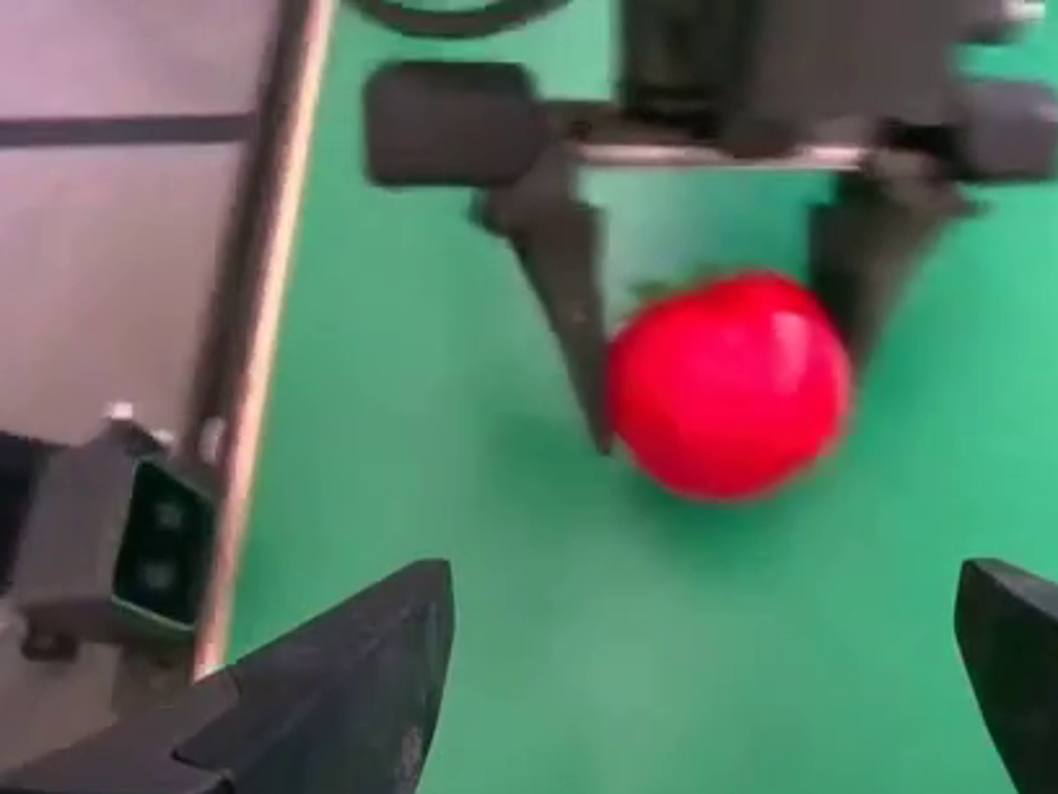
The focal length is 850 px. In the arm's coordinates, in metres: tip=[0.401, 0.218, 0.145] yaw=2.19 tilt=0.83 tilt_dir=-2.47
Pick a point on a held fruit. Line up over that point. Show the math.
Held fruit: pixel (727, 385)
Where the gripper would land: (716, 769)
Error right in the picture ≈ 0.005 m
Error up in the picture ≈ 0.085 m
Picture right, in the arm's axes = (cos(yaw), sin(yaw)) = (cos(2.19), sin(2.19)) = (-0.580, 0.814)
Picture up, in the arm's axes = (-sin(yaw), cos(yaw)) = (-0.814, -0.580)
Move = error right × picture right + error up × picture up = 0.005 × (-0.580, 0.814) + 0.085 × (-0.814, -0.580) = (-0.072, -0.045) m
Target = tip + move = (0.401, 0.218) + (-0.072, -0.045) = (0.329, 0.173) m
Distance to move = √((-0.072)² + (-0.045)²) = 0.085 m
Lined up already (within 0.02 m)? 0.085 ≥ 0.02, so no
